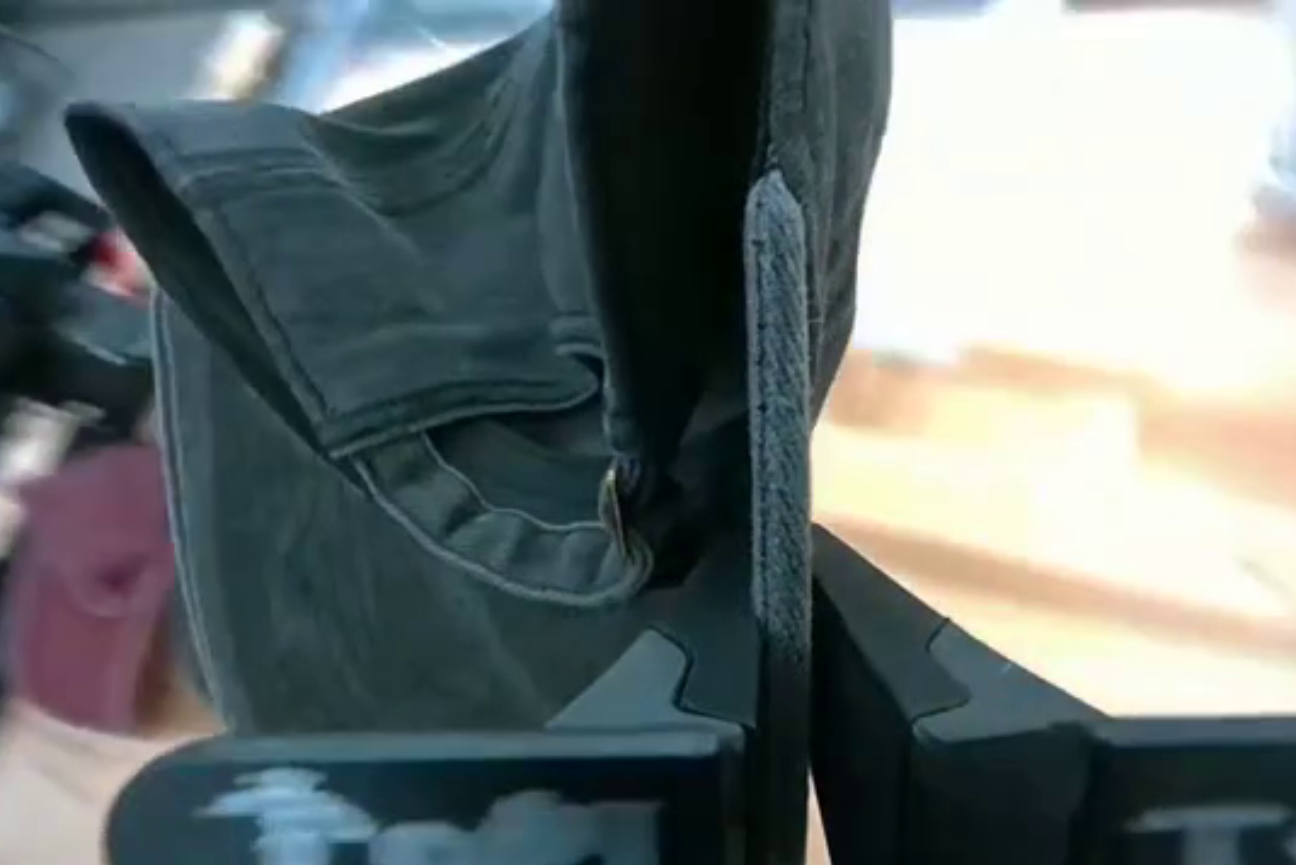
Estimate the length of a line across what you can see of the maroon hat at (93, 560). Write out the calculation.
True size ≈ 18.6 cm
Endpoints: (68, 719), (111, 449)
Size in pixels = √((111 - 68)² + (719 - 449)²) = 273 px
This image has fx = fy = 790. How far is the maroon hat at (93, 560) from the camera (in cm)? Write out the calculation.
Distance = focal length · true size / size in pixels = 790 · 18.6 / 273 = 53.8 cm
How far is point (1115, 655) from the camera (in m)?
0.33
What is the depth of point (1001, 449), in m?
0.38
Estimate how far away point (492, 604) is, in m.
0.17
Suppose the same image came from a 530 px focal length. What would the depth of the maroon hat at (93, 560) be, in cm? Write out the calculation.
Distance = focal length · true size / size in pixels = 530 · 18.6 / 273 = 36.1 cm
